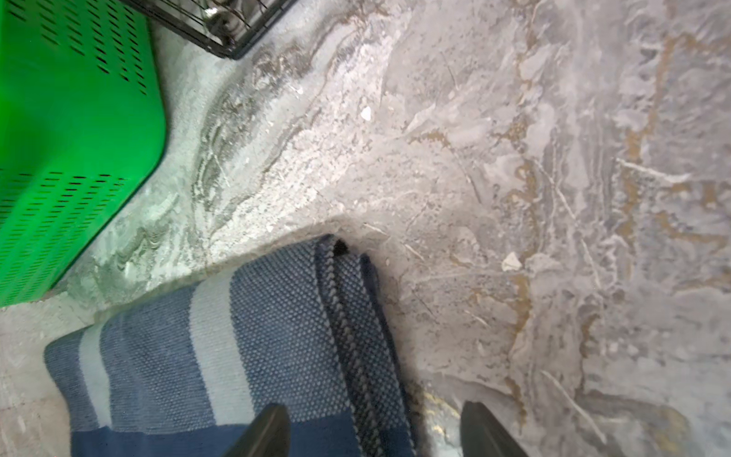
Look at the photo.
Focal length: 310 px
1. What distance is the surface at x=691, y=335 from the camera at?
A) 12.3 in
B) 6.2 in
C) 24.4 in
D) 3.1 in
D) 3.1 in
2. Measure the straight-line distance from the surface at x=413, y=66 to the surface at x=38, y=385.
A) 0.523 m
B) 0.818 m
A) 0.523 m
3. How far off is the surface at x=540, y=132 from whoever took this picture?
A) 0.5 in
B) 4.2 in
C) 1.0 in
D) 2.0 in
B) 4.2 in
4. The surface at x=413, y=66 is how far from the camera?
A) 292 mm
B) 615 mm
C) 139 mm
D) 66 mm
C) 139 mm
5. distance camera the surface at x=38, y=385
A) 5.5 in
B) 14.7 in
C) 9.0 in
B) 14.7 in
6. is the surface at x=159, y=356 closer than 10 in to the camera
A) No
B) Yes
B) Yes
